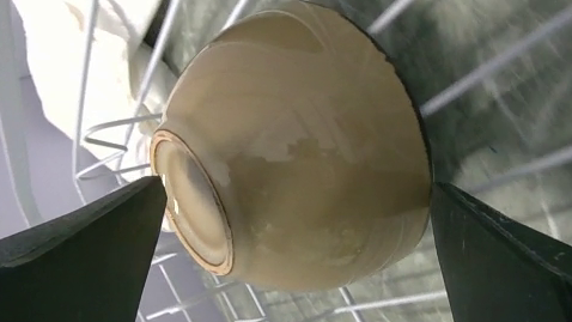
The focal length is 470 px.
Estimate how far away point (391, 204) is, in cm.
14.5
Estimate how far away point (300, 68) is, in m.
0.142
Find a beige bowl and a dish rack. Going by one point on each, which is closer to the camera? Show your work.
Beige bowl: pixel (290, 159), depth ≈ 13.5 cm
Dish rack: pixel (375, 314), depth ≈ 25.3 cm
Compare the depths: 13.5 < 25.3
Closer: beige bowl
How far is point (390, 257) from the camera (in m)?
0.159
